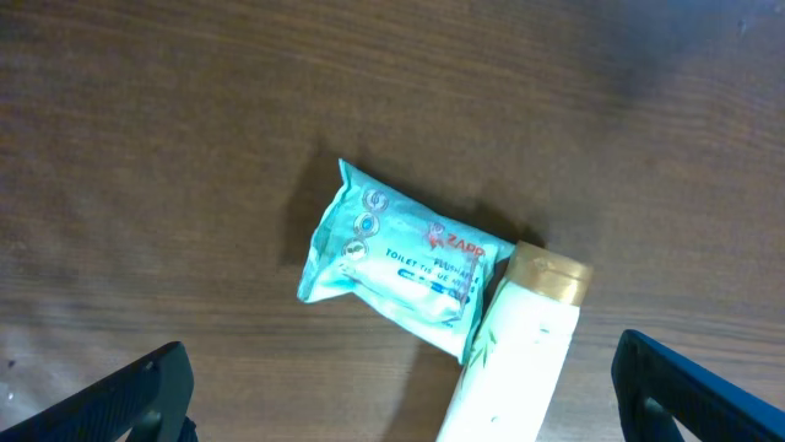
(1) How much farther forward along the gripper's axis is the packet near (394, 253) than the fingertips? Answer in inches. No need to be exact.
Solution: Counting only the direction the gripper points, the packet near (394, 253) is ahead of the jaw tips by 5 inches.
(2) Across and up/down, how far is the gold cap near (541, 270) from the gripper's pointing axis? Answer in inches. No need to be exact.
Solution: The sideways and vertical offset from the gripper's axis to the gold cap near (541, 270) is 3 inches right and 2 inches down.
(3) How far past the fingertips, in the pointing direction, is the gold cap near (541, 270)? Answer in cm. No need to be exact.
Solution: The gripper's remaining advance to be level with the gold cap near (541, 270) is 13 centimeters.
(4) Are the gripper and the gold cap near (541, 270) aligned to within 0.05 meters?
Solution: no
